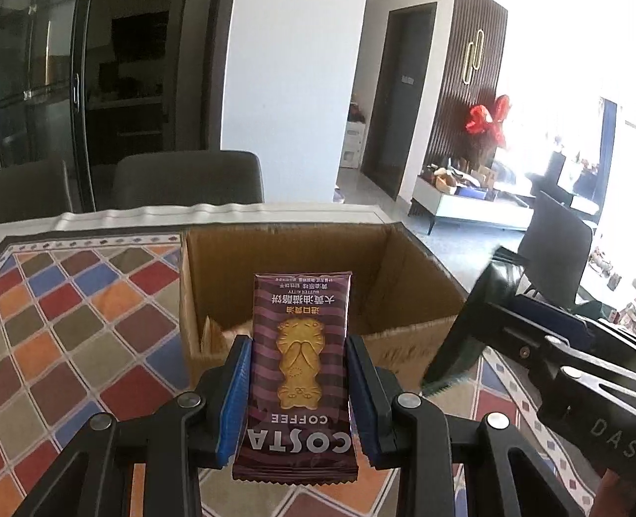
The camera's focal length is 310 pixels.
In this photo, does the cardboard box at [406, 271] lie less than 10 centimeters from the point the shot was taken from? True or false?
False.
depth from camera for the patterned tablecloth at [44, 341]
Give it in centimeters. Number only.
27.2
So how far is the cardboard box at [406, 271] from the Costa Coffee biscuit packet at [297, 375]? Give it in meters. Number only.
0.244
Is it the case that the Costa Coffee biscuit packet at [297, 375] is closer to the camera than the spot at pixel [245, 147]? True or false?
True.
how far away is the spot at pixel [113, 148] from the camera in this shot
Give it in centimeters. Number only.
257.1
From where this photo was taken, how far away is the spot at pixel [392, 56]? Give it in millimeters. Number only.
2853
